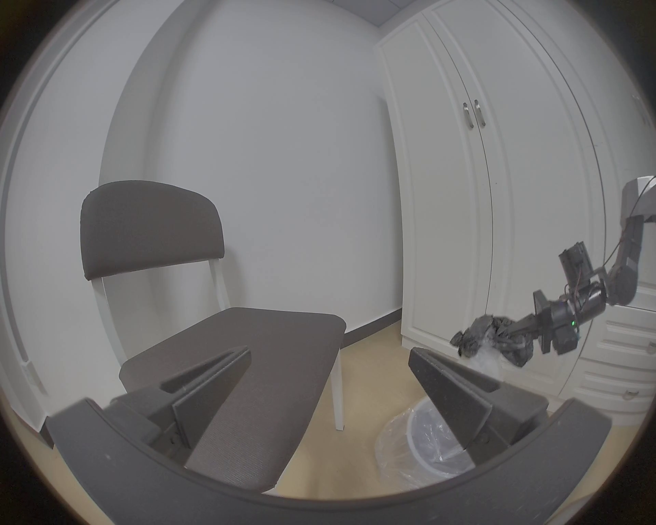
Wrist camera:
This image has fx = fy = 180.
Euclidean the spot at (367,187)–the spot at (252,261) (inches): 27.1
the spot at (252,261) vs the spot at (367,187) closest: spot at (252,261)
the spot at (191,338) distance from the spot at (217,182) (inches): 21.3
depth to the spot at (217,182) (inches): 21.8
